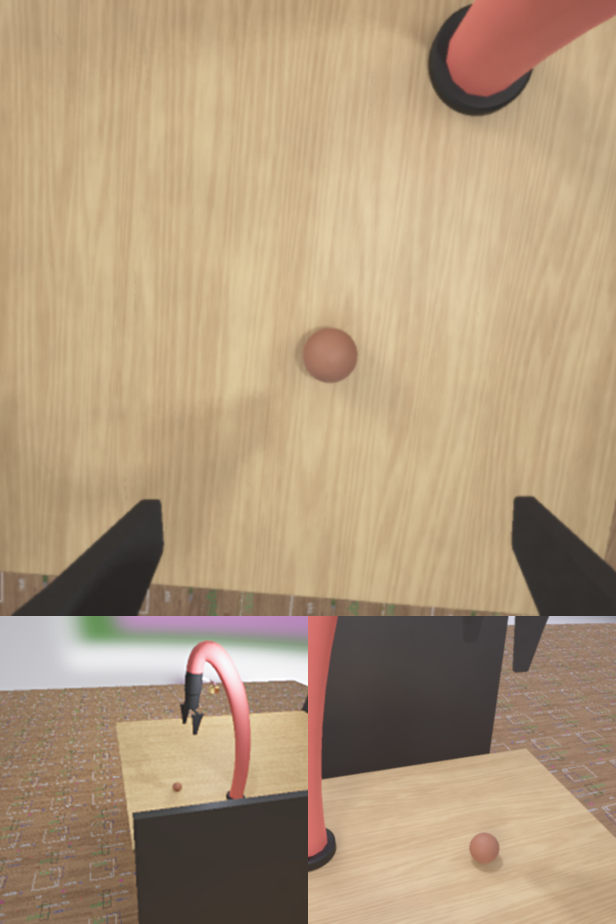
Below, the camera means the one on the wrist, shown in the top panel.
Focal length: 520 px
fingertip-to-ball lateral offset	Left 6 mm.
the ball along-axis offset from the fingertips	298 mm.
